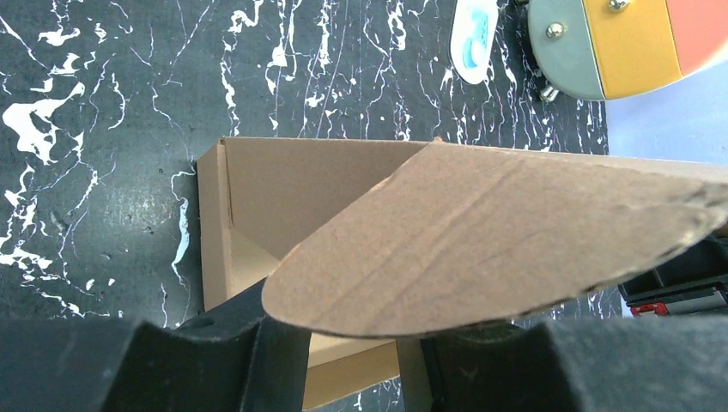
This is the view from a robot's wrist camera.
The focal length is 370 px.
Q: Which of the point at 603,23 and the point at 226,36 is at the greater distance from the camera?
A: point at 603,23
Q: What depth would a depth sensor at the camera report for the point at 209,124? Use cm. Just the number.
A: 29.1
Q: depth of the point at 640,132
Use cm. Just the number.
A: 70.5
